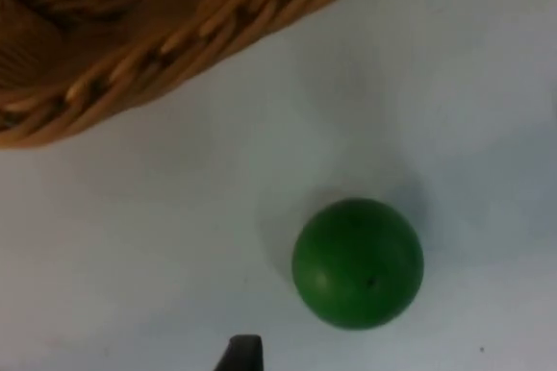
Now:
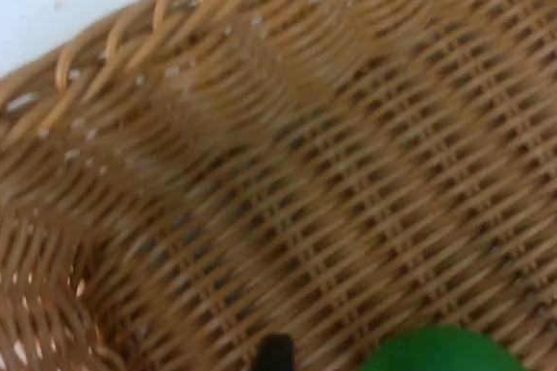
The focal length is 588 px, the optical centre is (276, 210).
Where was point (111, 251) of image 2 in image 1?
out of view
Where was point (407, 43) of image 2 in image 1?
out of view
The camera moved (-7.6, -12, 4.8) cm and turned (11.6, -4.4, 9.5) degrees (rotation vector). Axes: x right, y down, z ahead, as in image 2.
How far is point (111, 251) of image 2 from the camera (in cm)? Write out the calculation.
In image 1: out of view, so can't triangulate
Depth ≈ 17.3 cm
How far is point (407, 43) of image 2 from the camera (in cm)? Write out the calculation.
In image 1: out of view, so can't triangulate
Depth ≈ 18.3 cm
